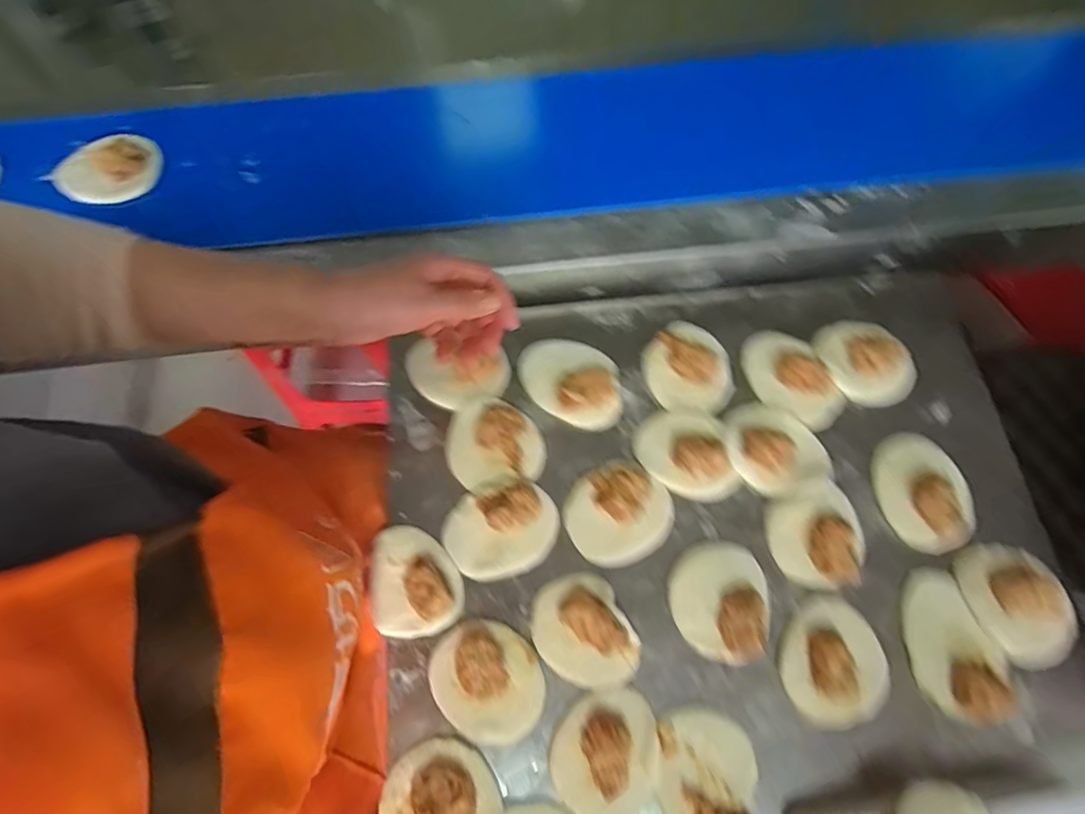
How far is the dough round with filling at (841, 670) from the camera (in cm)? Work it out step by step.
Edges: (831, 596), (831, 730)
True size ≈ 11.2 cm
Size in pixels = 730 - 596 = 134 px
Focal length ≈ 520 px
Depth = focal length · true size / size in pixels = 520 · 11.2 / 134 = 43.5 cm
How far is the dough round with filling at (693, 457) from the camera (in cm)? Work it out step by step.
Edges: (634, 457), (728, 457)
True size ≈ 8.9 cm
Size in pixels = 728 - 634 = 94 px
Depth = focal length · true size / size in pixels = 520 · 8.9 / 94 = 49.2 cm
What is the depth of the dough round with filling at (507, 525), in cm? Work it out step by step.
Edges: (441, 530), (559, 530)
True size ≈ 10.5 cm
Size in pixels = 559 - 441 = 118 px
Depth = focal length · true size / size in pixels = 520 · 10.5 / 118 = 46.3 cm
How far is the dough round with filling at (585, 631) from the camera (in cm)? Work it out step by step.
Edges: (584, 572), (584, 688)
True size ≈ 9.8 cm
Size in pixels = 688 - 572 = 116 px
Depth = focal length · true size / size in pixels = 520 · 9.8 / 116 = 43.9 cm
